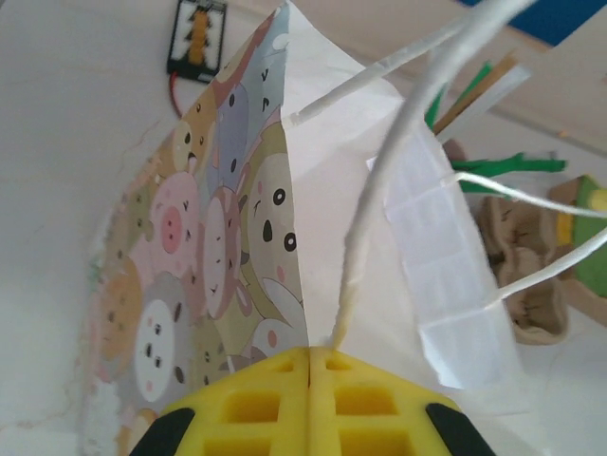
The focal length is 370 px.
The camera is separated from the spot at pixel x=353, y=382 by 7.2 cm.
Between the spot at pixel x=577, y=304 and the spot at pixel x=189, y=406, the object deeper in the scene is the spot at pixel x=577, y=304.
Seen from the camera, the spot at pixel x=557, y=291 lies at a depth of 49.8 cm.
Looking through the camera, the spot at pixel x=67, y=352 is about 34.3 cm away.
The vector from the spot at pixel x=20, y=316 to the spot at pixel x=67, y=352 has a length of 5.4 cm.
Measured in 3D, the distance from the spot at pixel x=38, y=208 to the spot at pixel x=557, y=291 is 63.3 cm.
The distance separating the spot at pixel x=577, y=304 and the spot at pixel x=189, y=406 is roughly 69.0 cm.
By my estimate, the spot at pixel x=20, y=316 is 34.1 cm from the camera.
